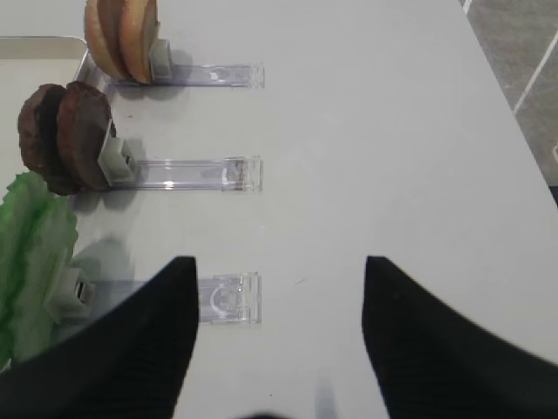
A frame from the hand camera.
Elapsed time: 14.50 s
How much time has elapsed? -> 14.50 s
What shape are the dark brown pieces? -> Round, flat discs
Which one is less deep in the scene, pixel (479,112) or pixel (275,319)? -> pixel (275,319)
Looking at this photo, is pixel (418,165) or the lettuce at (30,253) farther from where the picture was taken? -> pixel (418,165)
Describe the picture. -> Toy-like burger pieces, including buns, brown patties and green lettuce, sit at the left beside clear plastic strips on a white surface, with dark gripper fingers at the bottom.
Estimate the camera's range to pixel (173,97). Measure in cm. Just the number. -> 47.8
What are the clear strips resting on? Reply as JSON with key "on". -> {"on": "white table"}
